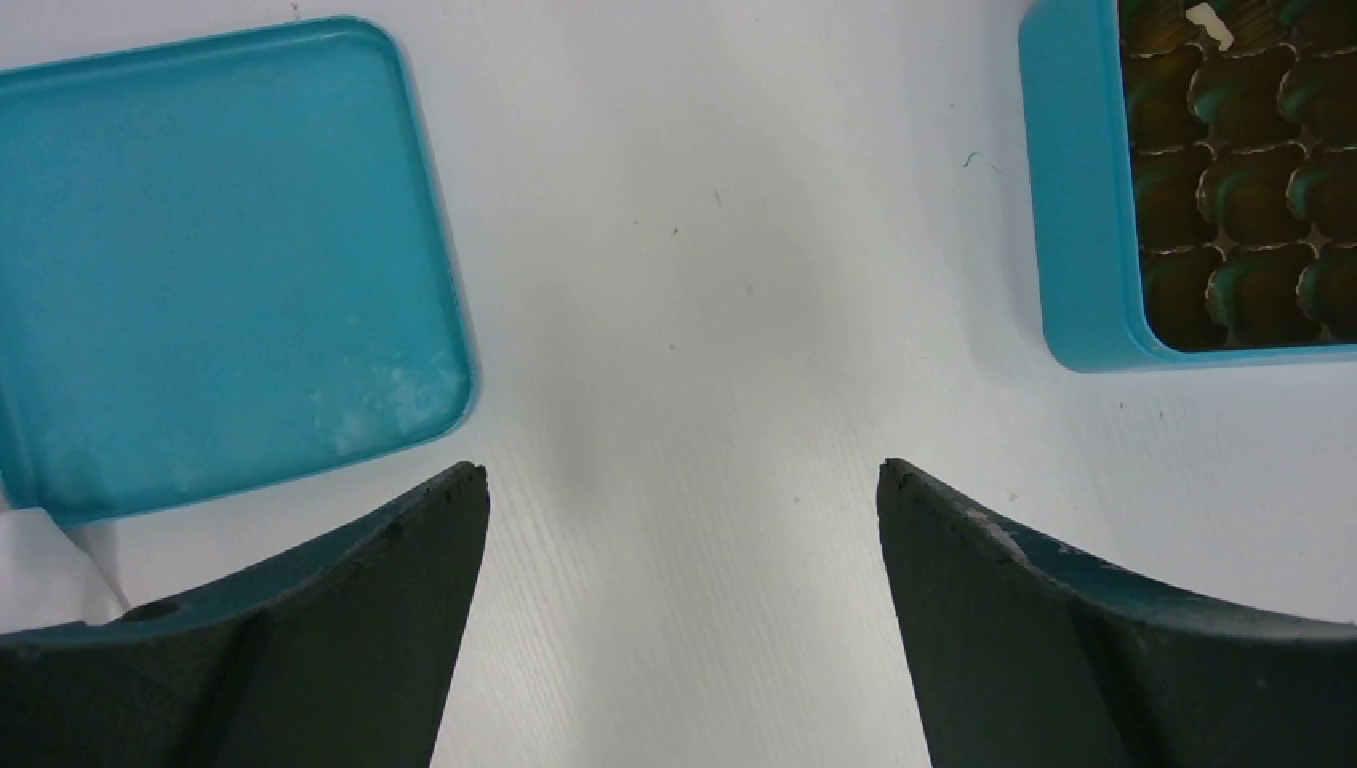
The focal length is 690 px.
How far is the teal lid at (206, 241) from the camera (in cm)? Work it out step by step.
Actual size ≈ 19.4 cm
Endpoints: (173, 44), (249, 488)
Size in pixels = √((249 - 173)² + (488 - 44)²) = 450 px
Depth = focal length · actual size / size in pixels = 690 · 19.4 / 450 = 29.7 cm
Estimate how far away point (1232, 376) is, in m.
0.330
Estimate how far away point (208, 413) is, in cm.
28.8
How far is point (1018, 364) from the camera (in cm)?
32.0
